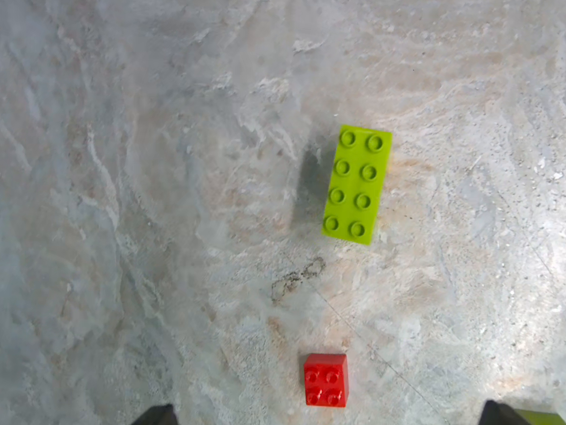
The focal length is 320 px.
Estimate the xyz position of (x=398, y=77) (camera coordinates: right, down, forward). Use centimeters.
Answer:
(8.7, -9.4, 23.6)

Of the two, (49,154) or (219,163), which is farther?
(49,154)

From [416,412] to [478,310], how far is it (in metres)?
0.09

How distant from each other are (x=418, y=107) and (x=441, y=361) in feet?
0.59

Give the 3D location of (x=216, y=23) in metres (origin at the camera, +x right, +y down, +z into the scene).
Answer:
(-0.052, -0.147, 0.291)

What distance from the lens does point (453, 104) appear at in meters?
0.22

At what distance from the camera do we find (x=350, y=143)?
192mm

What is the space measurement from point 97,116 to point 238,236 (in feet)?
0.58

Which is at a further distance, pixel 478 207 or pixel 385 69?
pixel 385 69

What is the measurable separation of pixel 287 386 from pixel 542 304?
208 millimetres

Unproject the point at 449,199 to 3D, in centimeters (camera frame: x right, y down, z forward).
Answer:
(12.3, -0.9, 22.3)

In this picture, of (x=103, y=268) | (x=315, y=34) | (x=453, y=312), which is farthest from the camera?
(x=103, y=268)

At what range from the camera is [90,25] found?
0.34m

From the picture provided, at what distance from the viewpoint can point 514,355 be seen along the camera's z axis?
0.21 m

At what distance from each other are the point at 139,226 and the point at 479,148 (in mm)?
296

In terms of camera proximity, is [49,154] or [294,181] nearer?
[294,181]

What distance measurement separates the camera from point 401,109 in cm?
23.5

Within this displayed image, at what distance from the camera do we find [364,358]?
9.69 inches

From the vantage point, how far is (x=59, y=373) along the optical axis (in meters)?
0.36

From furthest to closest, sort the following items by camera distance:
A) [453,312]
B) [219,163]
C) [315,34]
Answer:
1. [219,163]
2. [315,34]
3. [453,312]

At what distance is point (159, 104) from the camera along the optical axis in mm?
312

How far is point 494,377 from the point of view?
0.693ft

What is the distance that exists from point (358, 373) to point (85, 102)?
1.117 feet
